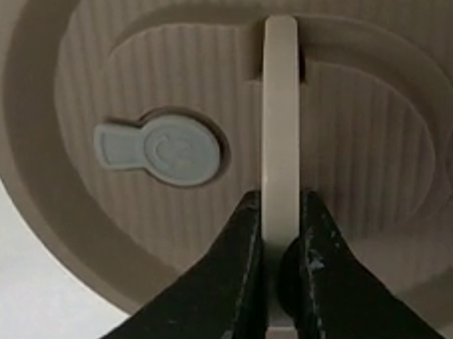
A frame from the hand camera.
longest dimension the small grey valve
0.024 m
Compute the depth of the small grey valve in camera coordinates.
0.143 m
Tell me the distance from the camera to the beige lid.
0.136 m
